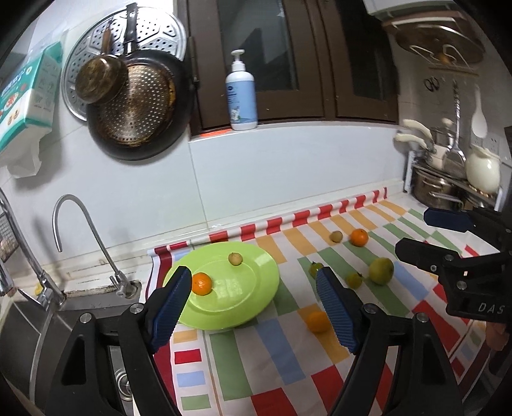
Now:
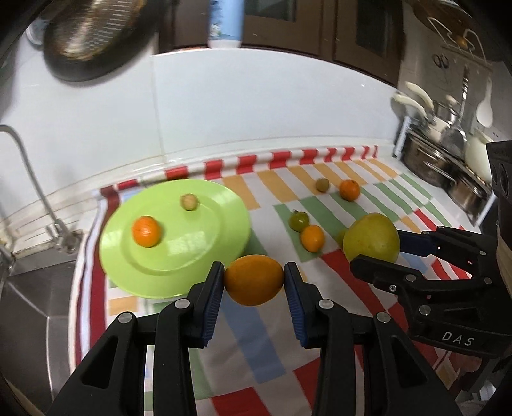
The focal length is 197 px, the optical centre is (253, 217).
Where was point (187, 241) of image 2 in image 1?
[231, 290]
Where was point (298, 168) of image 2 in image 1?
[317, 223]
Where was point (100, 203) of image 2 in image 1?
[153, 259]
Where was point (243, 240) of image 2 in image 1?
[274, 288]
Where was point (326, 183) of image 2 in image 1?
[339, 235]
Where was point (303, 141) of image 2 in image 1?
[320, 199]
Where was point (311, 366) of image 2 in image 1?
[324, 372]
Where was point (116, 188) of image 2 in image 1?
[169, 249]
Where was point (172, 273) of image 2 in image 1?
[223, 313]
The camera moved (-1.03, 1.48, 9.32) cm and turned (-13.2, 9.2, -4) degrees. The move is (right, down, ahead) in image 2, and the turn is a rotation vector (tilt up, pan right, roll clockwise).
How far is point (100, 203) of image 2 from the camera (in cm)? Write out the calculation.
Same point in image 1: (153, 259)
Lens distortion: too large to triangulate
Depth: about 30.1 cm
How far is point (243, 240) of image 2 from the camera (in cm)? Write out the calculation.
Same point in image 1: (274, 288)
Lens distortion: small
With the camera's turn undone = (274, 288) rotated by (13.2, -9.2, 4) degrees = (239, 240)
Parallax in x = 239 - 243 = -4 px, too small to triangulate
Depth: about 23.7 cm
